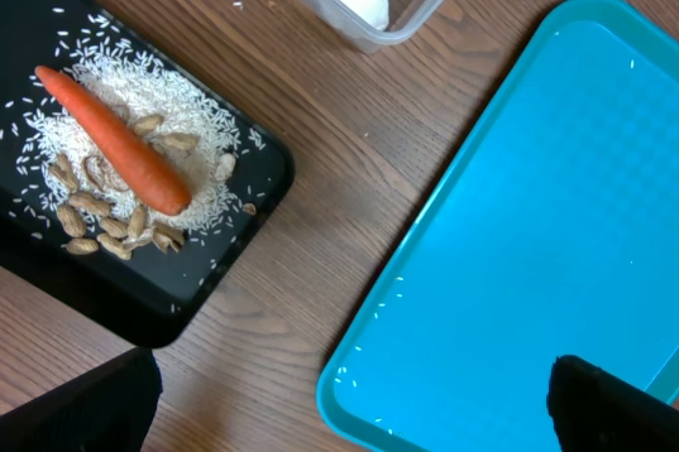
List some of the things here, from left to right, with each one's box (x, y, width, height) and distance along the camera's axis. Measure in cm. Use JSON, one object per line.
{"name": "white rice pile", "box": [27, 44, 213, 187], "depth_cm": 29.1}
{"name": "orange carrot", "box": [35, 66, 157, 150], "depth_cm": 27.8}
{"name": "peanut", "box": [48, 164, 32, 28], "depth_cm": 30.1}
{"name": "peanut", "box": [57, 205, 29, 32], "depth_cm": 30.7}
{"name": "peanut", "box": [66, 239, 33, 16], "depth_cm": 31.2}
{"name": "peanut", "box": [68, 192, 43, 25], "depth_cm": 30.3}
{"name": "peanut", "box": [96, 234, 36, 26], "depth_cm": 31.4}
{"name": "peanut", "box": [99, 217, 29, 22], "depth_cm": 31.1}
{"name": "peanut", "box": [128, 206, 19, 33], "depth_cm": 30.9}
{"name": "peanut", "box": [133, 114, 30, 22], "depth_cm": 29.0}
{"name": "peanut", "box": [153, 222, 33, 24], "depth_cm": 31.7}
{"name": "peanut", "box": [161, 133, 39, 19], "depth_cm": 29.7}
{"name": "peanut", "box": [215, 153, 21, 29], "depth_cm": 30.8}

